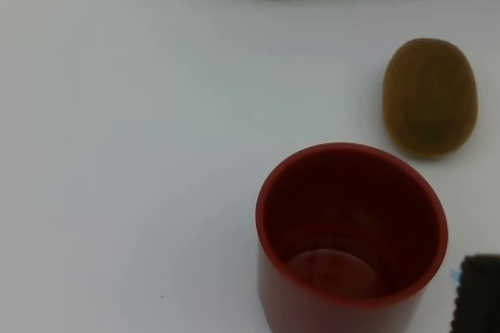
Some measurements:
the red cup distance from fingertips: 11.5 inches
